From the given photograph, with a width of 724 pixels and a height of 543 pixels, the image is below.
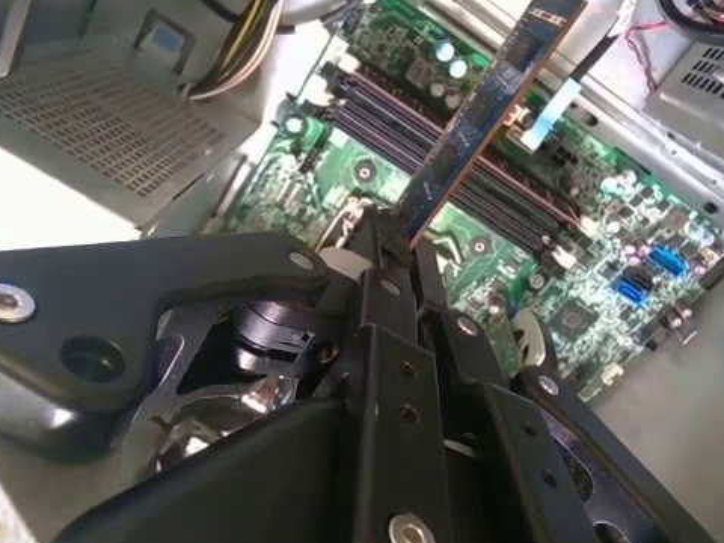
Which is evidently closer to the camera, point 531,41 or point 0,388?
point 0,388

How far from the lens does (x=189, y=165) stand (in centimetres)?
23.5

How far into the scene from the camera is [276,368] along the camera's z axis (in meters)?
0.108

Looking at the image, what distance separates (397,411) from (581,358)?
300mm

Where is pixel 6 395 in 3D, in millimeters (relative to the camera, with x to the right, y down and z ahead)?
(-37, 13, 63)

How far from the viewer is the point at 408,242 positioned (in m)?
0.153

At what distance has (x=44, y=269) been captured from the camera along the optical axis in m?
0.077

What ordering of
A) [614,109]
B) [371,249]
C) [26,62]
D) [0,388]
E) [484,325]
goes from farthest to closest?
[484,325] > [614,109] > [26,62] > [371,249] > [0,388]

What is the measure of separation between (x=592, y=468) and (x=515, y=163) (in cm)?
22.1

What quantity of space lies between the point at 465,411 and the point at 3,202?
15.7cm

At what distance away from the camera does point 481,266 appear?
332mm

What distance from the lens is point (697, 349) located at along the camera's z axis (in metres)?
0.313

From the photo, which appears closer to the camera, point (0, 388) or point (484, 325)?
point (0, 388)

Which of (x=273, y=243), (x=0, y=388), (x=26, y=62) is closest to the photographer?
(x=0, y=388)

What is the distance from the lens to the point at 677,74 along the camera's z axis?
0.920 ft

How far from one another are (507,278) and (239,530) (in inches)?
11.38

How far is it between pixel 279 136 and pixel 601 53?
0.161 metres

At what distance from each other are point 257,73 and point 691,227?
9.46 inches

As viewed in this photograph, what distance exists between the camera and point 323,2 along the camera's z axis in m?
0.290

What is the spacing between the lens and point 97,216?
18.1 cm

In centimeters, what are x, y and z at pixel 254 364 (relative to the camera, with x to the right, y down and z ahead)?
(-1.9, 1.6, 10.6)

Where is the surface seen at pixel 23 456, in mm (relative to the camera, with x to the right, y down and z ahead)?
(-37, 20, 65)

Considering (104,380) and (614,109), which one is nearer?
(104,380)
